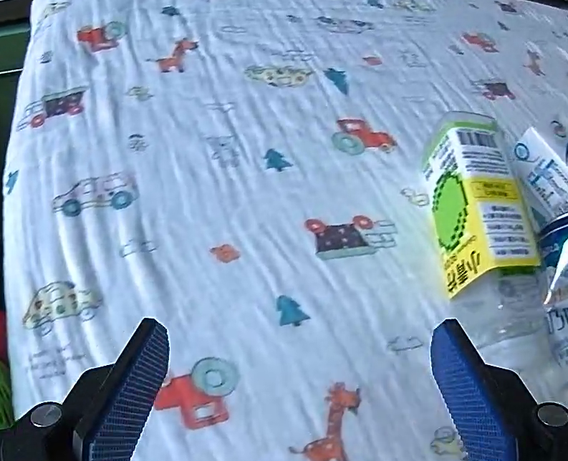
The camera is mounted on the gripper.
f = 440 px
Q: Please report the distance between the lens and the point at (542, 186). In inches, please. Reply in plain English.
A: The z-distance from the camera to the point at (542, 186) is 11.7 in.
Q: In this photo, does the point at (28, 122) lie less than 5 in from the point the shot was taken from?
A: No
Q: what depth is the point at (180, 387) at
In inches, please. Reply in plain English.
A: From where the picture was taken, the point at (180, 387) is about 8.2 in away.
Q: Which is the closer of the two, the point at (438, 16) or the point at (65, 268)? Reply in plain English.
A: In the depth comparison of the point at (438, 16) and the point at (65, 268), the closer one is the point at (65, 268).
Q: Would you say the point at (498, 152) sits under 20 in away from the camera?
A: Yes
Q: Let me know the depth of the point at (46, 6). In inches, please. Reply in plain English.
A: Seen from the camera, the point at (46, 6) lies at a depth of 13.4 in.
Q: What's the spatial distance between the point at (46, 6) and the point at (438, 16), in inches? Reply in plain English.
A: The distance from the point at (46, 6) to the point at (438, 16) is 16.1 in.
